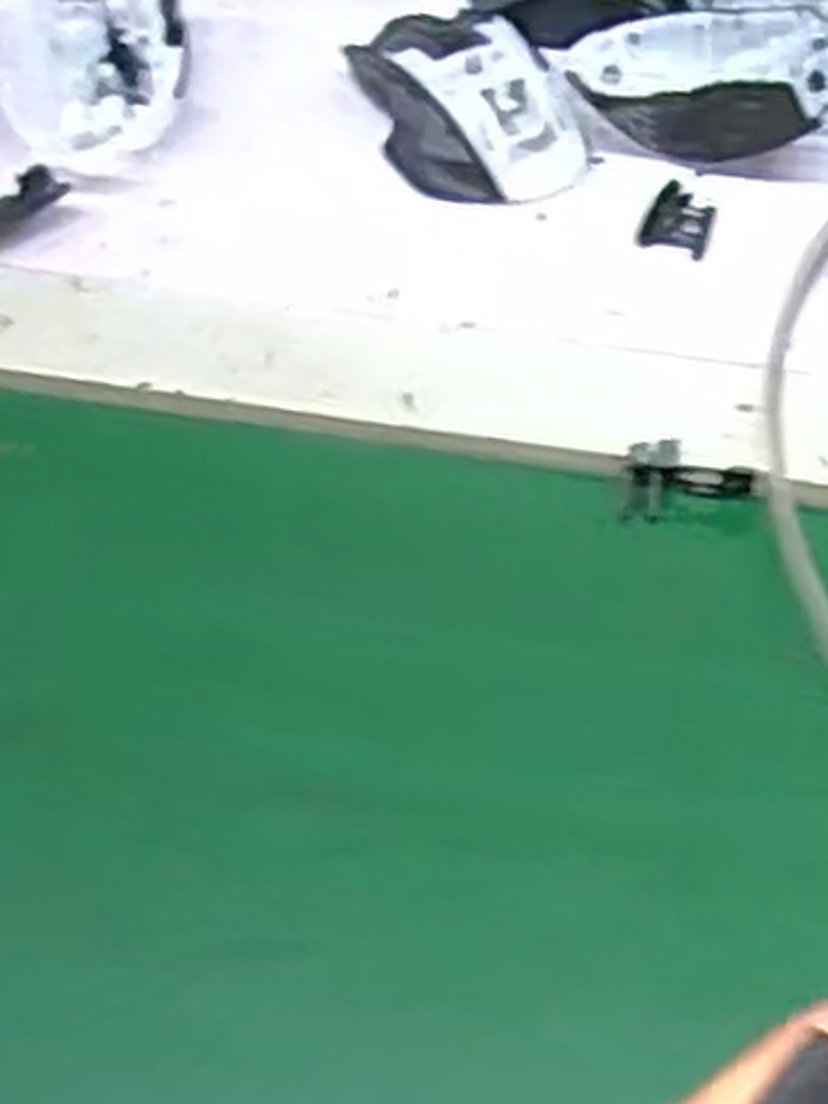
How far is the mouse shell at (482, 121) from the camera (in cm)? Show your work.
Endpoints: (345, 51), (587, 171)
Real size: about 10.6 cm
Size in the image = sqrt((587 - 345)^2 + (171 - 51)^2) = 270 px
Focal length: about 1580 px
Distance = focal length * real size / size in the image = 1580 * 10.6 / 270 = 62.0 cm
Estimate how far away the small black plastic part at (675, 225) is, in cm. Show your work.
Endpoints: (678, 179), (661, 248)
Real size: about 2.7 cm
Size in the image = sqrt((678 - 661)^2 + (248 - 179)^2) = 71 px
Distance = focal length * real size / size in the image = 1580 * 2.7 / 71 = 60.1 cm
